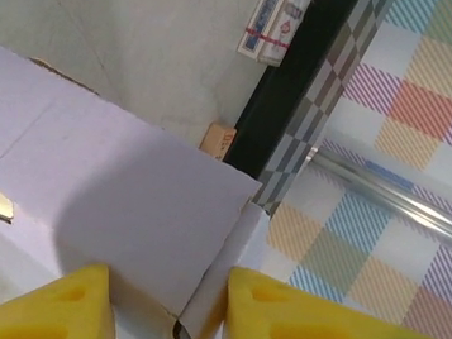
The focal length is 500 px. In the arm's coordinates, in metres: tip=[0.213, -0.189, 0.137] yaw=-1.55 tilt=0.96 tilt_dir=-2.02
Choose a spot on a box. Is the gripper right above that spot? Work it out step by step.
Box: pixel (100, 186)
Where the gripper would land: (166, 297)
Offset right in the picture ≈ 0.007 m, after correcting for the viewing angle (in raw pixels, the point is left of the landing spot)
Offset up in the picture ≈ 0.008 m
Picture right, in the arm's axes = (cos(yaw), sin(yaw)) = (cos(-1.55), sin(-1.55)) = (0.021, -1.000)
Picture up, in the arm's axes = (-sin(yaw), cos(yaw)) = (1.000, 0.021)
Move = offset right × picture right + offset up × picture up = 0.007 × (0.021, -1.000) + 0.008 × (1.000, 0.021) = (0.008, -0.007) m
Target = tip + move = (0.213, -0.189) + (0.008, -0.007) = (0.221, -0.196) m
Distance to move = √(0.008² + (-0.007)²) = 0.011 m
Lined up (within 0.02 m)? 0.011 < 0.02, so yes
